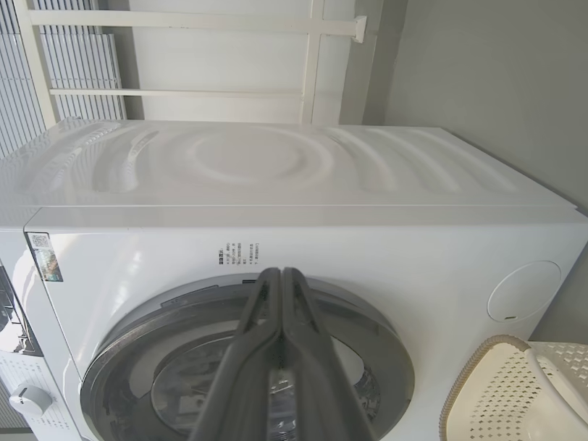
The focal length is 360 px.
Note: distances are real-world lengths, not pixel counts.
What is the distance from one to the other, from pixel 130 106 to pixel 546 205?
4.246 ft

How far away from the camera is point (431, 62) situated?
926 millimetres

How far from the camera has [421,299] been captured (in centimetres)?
48.6

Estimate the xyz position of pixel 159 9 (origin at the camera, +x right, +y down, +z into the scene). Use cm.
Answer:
(-44.0, -68.2, 116.1)

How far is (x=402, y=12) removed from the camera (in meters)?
1.05

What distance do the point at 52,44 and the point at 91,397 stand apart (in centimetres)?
123.7

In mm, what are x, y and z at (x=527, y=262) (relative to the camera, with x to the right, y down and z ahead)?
(307, 56, 484)

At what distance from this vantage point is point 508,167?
645 millimetres

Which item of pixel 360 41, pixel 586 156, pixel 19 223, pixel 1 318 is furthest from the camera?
pixel 360 41

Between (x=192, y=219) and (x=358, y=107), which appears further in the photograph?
(x=358, y=107)

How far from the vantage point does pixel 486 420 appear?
59.1cm

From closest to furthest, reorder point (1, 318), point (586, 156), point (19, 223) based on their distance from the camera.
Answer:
point (19, 223) → point (1, 318) → point (586, 156)

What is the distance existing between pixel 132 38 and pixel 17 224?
1061mm

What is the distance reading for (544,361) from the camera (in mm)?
426

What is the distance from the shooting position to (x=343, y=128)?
80.5 centimetres

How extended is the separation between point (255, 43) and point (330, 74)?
0.29 m

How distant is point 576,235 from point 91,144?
0.74 meters

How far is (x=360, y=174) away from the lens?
563mm

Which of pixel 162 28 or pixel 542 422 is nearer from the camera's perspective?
pixel 542 422

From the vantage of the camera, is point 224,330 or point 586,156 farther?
point 586,156

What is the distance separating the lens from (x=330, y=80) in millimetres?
1350

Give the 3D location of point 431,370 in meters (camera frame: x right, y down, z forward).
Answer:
(0.218, 0.241, 0.567)

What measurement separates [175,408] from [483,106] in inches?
31.24
